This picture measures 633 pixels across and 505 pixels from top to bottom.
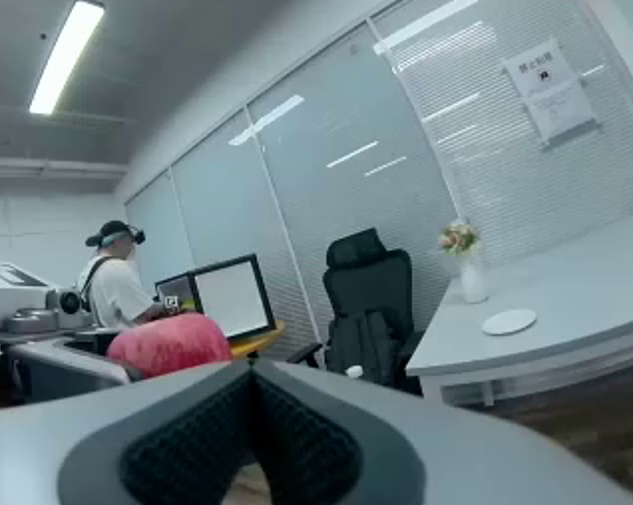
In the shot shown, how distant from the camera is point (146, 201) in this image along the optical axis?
301.9 cm

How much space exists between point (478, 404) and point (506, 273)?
895mm

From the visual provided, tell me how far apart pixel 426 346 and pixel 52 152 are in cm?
415.2

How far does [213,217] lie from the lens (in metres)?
2.50

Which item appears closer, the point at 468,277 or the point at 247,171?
the point at 468,277

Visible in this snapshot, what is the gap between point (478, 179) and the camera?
1.53 m

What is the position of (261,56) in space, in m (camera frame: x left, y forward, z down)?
(0.384, 2.025, -1.526)

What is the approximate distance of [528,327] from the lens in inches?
29.73

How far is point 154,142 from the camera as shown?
9.172 ft

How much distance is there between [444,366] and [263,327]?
1.16 m

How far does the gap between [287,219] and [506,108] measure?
152.1 cm

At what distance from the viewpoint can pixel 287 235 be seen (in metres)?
2.16

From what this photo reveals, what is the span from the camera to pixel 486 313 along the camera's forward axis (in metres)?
0.98

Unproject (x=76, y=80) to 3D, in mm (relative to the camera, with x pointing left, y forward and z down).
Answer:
(2584, 2318, -1873)

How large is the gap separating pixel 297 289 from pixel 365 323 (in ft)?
2.51

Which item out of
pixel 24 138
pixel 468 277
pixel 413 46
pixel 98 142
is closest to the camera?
pixel 468 277

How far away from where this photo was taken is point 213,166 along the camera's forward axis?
2420 mm

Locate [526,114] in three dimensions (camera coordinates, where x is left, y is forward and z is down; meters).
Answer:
(-1.115, 1.351, -0.674)

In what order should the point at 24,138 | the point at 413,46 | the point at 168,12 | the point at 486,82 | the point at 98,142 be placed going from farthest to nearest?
the point at 98,142 > the point at 24,138 > the point at 168,12 > the point at 413,46 > the point at 486,82

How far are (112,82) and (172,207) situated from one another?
68.57 inches

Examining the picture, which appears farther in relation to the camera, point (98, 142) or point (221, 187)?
point (98, 142)

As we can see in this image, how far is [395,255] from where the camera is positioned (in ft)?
5.22
